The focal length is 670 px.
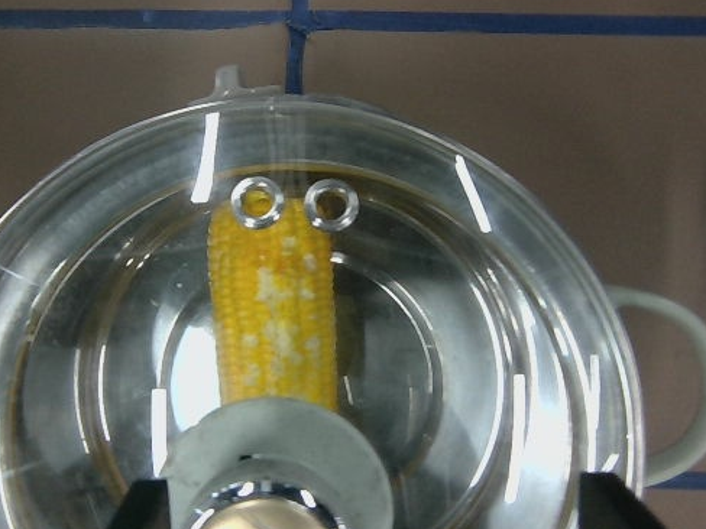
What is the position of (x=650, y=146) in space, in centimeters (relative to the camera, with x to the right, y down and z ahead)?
(15.3, -6.1, 35.3)

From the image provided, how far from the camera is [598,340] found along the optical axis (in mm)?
231

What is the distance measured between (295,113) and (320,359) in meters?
0.102

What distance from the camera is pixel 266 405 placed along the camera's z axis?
19.3 centimetres

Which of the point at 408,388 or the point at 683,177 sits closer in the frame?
the point at 408,388

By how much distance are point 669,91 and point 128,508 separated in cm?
33.0

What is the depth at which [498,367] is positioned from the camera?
0.307 metres

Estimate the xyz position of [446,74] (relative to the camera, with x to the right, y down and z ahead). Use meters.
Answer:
(0.048, -0.098, 0.348)

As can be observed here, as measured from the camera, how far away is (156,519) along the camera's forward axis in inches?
5.28

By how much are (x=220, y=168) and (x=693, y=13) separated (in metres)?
0.264

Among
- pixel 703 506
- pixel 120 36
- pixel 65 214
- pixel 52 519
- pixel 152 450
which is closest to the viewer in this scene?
pixel 65 214

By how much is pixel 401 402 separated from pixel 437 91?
15.9 cm

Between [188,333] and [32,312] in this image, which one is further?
[188,333]

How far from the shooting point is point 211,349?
1.048 ft

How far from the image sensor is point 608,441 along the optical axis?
23.9 centimetres

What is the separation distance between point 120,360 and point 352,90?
17.7 cm

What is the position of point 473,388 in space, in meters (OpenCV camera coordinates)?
(0.055, 0.057, 0.315)

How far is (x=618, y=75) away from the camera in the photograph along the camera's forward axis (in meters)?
0.349

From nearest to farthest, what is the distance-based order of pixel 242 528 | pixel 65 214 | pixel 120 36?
pixel 242 528 → pixel 65 214 → pixel 120 36

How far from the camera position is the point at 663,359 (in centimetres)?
36.5

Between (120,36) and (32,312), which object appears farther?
(120,36)

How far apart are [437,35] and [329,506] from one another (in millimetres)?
254

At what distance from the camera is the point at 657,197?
356 mm
